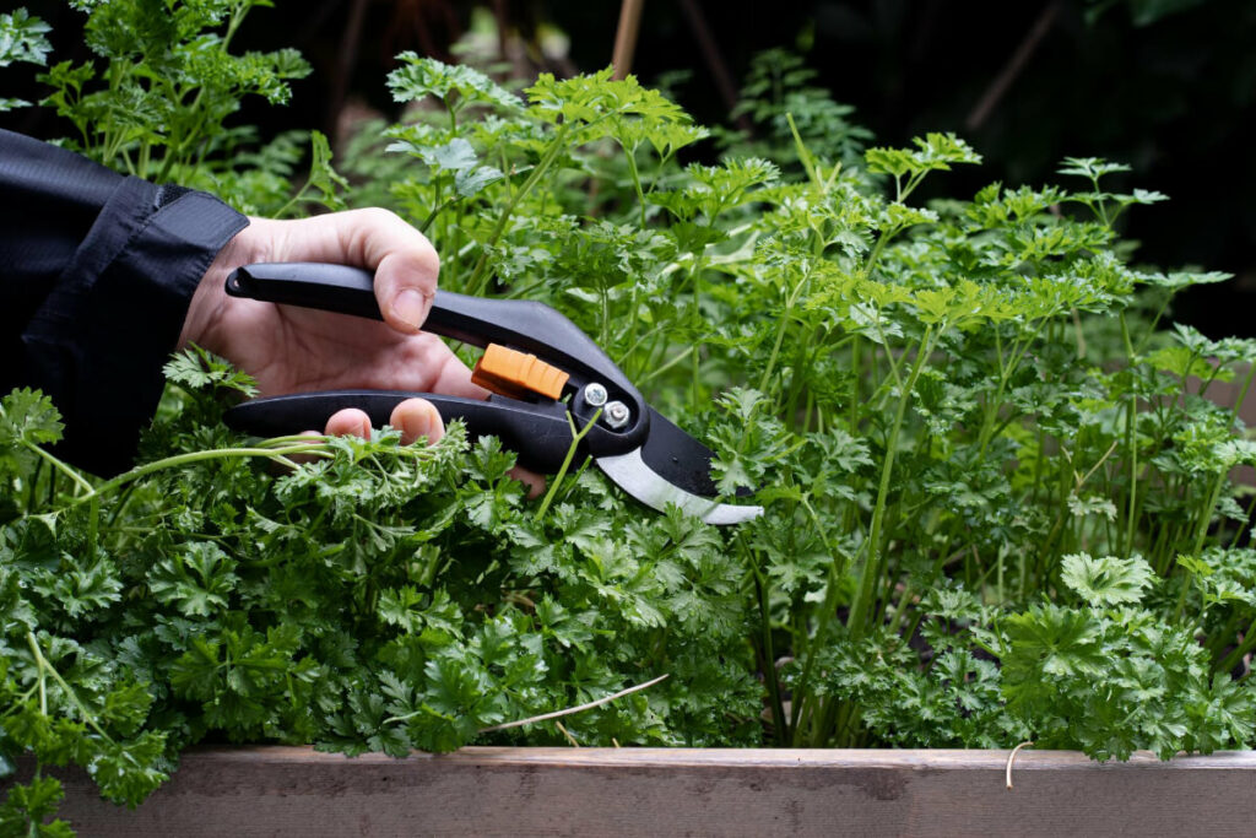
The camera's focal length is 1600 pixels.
Can you tell whether the pruning shears @ (515, 379) is broader than 1 inch?
(A) Yes
(B) No
Answer: A
How much length does the pruning shears @ (515, 379) have?
(A) 8.0 inches
(B) 12.9 inches
Answer: A
Give me the width of the orange latch @ (516, 373), please.
Answer: 0.6 inches
Give me a length estimate for the orange latch @ (516, 373).
(A) 1.3 inches
(B) 0.8 inches
Answer: A
Estimate the distance from the camera to the sleeve cuff @ (124, 315).
(A) 22.9 inches
(B) 11.0 inches
(C) 5.3 inches
Answer: A
Longest visible extent of the black shear handle @ (445, 319)?
(A) 6.0 inches
(B) 2.8 inches
Answer: A
